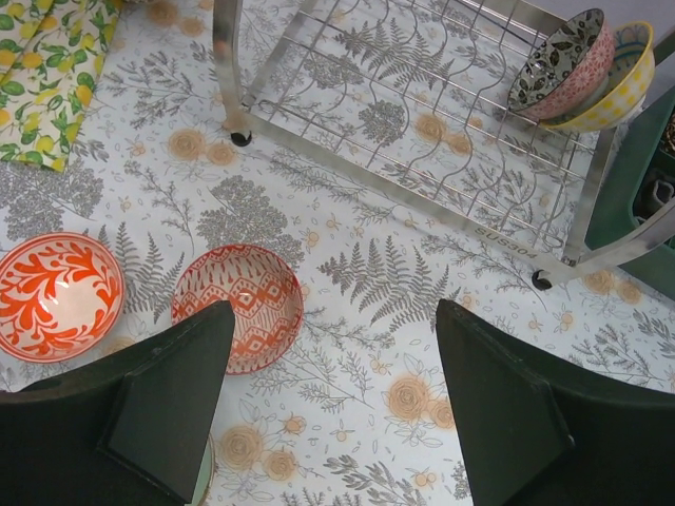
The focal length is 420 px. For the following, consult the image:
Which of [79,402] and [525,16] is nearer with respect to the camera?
[79,402]

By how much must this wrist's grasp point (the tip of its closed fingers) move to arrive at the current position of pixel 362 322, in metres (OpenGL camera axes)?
(0.027, -0.049, -0.288)

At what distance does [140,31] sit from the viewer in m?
0.496

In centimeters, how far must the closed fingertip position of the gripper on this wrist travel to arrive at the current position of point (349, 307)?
29.3

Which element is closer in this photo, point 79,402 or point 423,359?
point 79,402

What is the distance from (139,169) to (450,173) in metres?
0.355

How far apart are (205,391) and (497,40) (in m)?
0.596

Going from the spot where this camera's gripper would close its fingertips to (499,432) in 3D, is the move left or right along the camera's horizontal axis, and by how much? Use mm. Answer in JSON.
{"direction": "right", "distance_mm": 37}

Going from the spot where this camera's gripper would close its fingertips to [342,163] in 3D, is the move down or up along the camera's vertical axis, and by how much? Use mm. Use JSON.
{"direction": "up", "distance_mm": 113}

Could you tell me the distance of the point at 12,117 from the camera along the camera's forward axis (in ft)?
1.464

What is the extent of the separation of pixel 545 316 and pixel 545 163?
190mm

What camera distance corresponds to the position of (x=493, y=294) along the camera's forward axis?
1.508 ft

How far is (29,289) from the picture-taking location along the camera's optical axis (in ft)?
1.255

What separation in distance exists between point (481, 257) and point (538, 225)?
0.281 feet

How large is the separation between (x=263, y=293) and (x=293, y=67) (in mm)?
283

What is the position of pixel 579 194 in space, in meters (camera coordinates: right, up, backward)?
(0.296, 0.077, -0.503)

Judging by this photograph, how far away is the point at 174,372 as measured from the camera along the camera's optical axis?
0.317 feet

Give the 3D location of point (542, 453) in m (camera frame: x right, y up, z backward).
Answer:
(0.036, -0.035, -0.072)

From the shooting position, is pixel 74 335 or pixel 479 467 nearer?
pixel 479 467

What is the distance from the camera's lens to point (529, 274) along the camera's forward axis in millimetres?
469

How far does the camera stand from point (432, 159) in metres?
0.494

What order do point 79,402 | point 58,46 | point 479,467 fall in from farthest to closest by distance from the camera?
point 58,46
point 479,467
point 79,402

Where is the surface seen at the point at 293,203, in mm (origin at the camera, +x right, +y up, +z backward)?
(-49, 60, -462)

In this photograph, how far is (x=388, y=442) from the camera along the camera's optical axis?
41.0 centimetres

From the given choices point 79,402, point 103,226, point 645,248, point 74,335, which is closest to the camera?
point 79,402

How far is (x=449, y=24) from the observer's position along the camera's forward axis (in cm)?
54.7

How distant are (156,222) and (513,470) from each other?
431 mm
